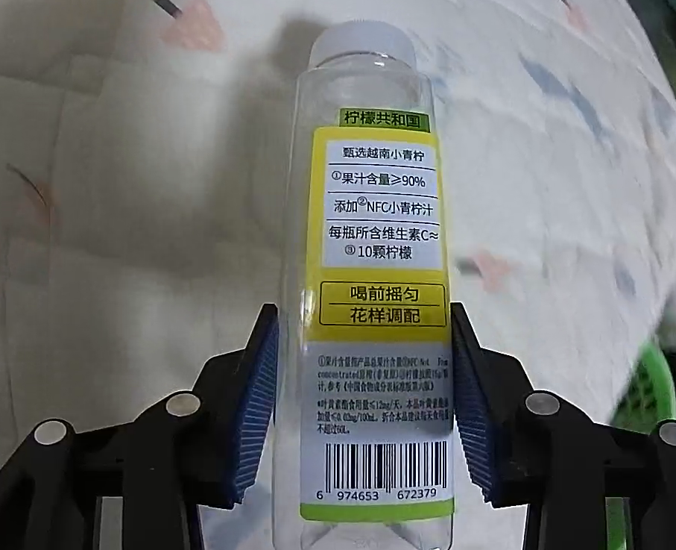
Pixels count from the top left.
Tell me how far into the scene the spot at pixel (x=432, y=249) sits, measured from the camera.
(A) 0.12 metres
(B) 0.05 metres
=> (A)
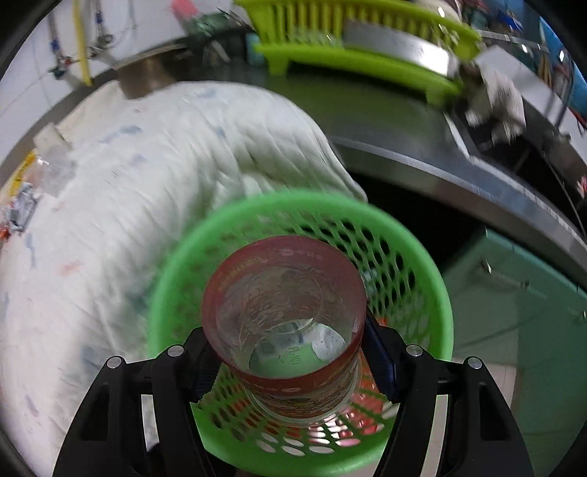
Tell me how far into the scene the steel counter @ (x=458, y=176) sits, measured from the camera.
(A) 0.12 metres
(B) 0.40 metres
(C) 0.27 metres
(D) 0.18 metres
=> (D)
